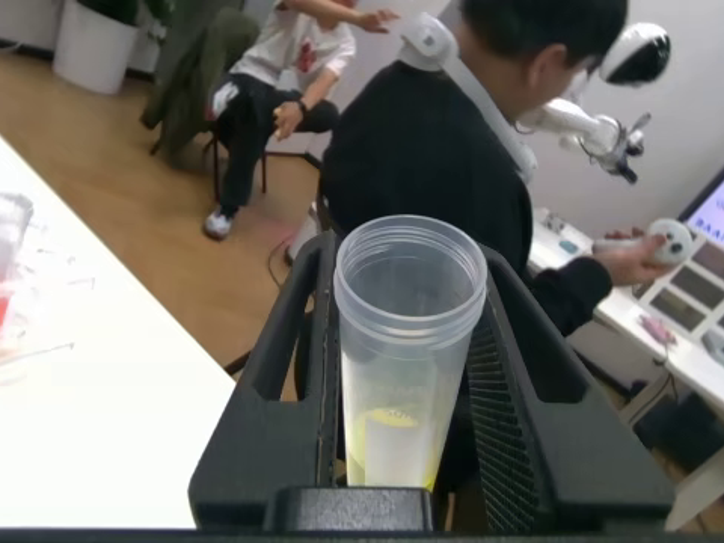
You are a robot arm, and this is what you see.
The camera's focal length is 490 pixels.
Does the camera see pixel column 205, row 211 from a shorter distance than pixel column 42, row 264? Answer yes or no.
No.
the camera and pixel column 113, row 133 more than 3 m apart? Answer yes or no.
No.
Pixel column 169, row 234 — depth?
1.9 m.
